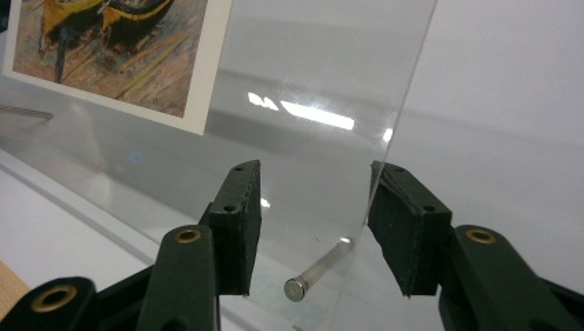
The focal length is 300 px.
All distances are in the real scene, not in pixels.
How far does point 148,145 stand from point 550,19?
0.349 meters

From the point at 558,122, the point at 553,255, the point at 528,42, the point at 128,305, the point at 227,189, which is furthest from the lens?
the point at 528,42

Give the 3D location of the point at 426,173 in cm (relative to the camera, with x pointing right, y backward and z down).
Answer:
(8.1, -17.9, 0.5)

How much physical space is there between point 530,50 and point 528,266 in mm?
246

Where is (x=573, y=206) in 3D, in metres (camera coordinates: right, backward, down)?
(0.145, -0.153, 0.021)

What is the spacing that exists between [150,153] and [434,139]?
0.688 feet

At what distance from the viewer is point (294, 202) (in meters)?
0.181

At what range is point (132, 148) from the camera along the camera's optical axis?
0.806 ft

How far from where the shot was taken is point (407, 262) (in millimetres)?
75

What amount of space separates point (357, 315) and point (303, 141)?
0.357 ft

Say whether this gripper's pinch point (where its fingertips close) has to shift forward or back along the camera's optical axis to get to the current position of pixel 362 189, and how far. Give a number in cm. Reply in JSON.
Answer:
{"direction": "forward", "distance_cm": 6.1}

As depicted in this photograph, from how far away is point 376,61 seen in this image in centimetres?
22.3

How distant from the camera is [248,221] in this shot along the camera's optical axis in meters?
0.080

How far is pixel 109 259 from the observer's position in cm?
19.5

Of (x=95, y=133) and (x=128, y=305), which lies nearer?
(x=128, y=305)

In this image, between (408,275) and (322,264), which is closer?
(408,275)

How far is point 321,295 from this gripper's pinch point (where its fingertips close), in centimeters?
6.8

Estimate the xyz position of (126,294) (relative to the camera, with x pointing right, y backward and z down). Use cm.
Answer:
(-3.4, -6.1, 2.6)

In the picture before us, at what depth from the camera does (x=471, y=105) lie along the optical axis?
206mm

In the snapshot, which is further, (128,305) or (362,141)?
(362,141)

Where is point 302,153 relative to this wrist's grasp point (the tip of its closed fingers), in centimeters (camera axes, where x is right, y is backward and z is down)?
(-0.2, -8.5, -1.4)

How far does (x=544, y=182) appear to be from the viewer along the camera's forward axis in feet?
0.535

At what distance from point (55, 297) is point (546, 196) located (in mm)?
207

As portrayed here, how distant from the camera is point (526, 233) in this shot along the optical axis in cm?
14.8

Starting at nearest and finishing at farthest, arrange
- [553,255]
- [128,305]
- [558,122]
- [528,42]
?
[128,305] < [553,255] < [558,122] < [528,42]

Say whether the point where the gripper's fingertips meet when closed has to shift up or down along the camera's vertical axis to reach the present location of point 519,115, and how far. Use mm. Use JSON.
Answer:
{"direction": "up", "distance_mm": 39}

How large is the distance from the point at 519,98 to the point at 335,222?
0.513 ft
